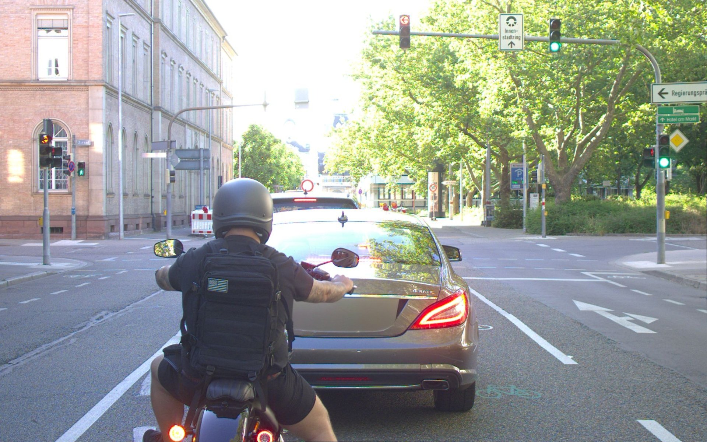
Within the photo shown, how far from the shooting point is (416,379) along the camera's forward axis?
794 centimetres

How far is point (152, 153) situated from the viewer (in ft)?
188

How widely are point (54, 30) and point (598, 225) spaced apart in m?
23.7

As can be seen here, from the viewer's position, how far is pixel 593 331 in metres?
15.1

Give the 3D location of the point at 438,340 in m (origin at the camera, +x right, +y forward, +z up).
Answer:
(0.55, 7.94, -0.78)

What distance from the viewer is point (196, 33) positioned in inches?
2797

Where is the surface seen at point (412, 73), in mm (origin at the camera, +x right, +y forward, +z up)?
(3703, 75398, 8522)

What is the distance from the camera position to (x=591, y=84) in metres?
55.5

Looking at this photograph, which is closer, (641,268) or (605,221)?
(641,268)

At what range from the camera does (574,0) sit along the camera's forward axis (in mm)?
52349

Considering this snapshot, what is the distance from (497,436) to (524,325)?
24.1 ft

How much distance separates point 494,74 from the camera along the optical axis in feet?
192

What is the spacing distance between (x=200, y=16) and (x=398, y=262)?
6611 cm

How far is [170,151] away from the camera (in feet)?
199

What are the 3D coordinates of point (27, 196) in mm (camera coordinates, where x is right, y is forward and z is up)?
(-12409, 48358, 775)

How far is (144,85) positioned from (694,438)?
48822 mm

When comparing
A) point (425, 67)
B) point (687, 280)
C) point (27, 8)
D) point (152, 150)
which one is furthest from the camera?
point (425, 67)

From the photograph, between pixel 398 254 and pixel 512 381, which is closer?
pixel 398 254

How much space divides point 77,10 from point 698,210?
2636cm

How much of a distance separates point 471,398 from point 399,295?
879 millimetres

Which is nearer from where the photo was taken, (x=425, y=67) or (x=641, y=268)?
(x=641, y=268)

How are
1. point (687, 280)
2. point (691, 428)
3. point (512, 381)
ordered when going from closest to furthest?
1. point (691, 428)
2. point (512, 381)
3. point (687, 280)

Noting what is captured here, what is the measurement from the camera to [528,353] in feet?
41.4
